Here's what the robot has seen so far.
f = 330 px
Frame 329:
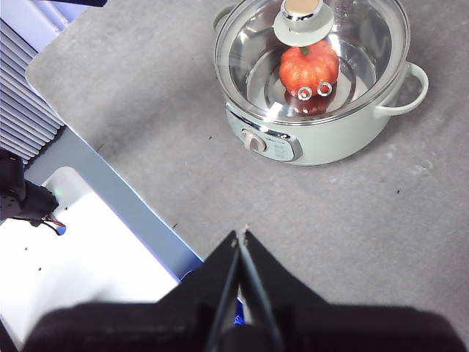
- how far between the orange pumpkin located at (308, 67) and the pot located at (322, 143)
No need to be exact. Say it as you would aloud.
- One hundred four millimetres
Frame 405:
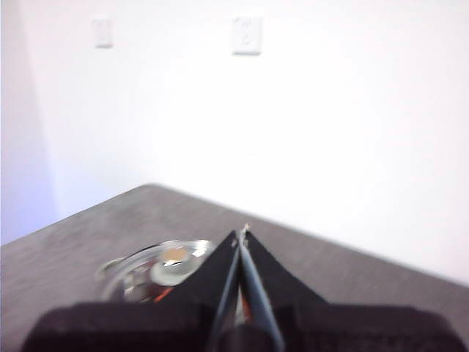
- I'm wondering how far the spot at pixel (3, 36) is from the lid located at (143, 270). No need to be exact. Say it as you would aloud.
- One thousand two hundred ten millimetres
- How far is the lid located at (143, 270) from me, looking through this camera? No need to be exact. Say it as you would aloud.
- Six hundred millimetres
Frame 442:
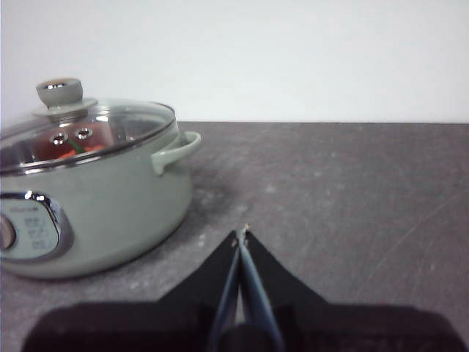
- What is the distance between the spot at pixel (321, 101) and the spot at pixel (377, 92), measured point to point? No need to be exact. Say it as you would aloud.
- One hundred twenty millimetres
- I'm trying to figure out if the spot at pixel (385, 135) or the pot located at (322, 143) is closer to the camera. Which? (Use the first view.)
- The pot located at (322, 143)
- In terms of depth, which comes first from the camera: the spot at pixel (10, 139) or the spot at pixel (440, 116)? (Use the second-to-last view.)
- The spot at pixel (440, 116)
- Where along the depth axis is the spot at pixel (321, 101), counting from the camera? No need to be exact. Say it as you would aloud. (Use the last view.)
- Seven hundred sixty-two millimetres
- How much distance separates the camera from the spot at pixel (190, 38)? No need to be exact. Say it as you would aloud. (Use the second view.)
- Nine hundred thirty-five millimetres
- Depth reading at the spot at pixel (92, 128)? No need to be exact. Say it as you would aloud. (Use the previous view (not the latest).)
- One thousand two hundred seventy-eight millimetres
